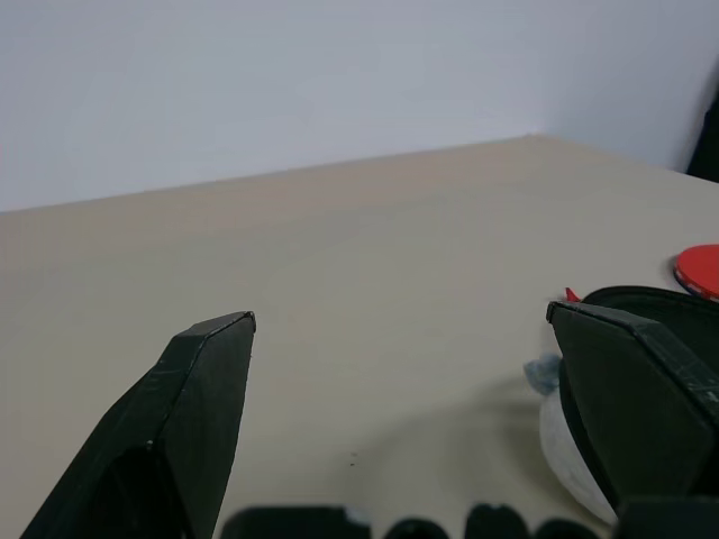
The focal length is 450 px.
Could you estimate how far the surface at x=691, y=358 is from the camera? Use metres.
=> 0.069 metres.
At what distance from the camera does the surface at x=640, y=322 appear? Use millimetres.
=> 78 millimetres.
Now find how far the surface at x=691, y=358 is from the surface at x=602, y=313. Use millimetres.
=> 19 millimetres.
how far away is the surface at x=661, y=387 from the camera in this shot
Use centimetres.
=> 6.7 centimetres.
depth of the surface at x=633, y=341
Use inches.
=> 2.9 inches.
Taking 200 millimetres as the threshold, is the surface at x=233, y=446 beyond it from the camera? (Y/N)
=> N.
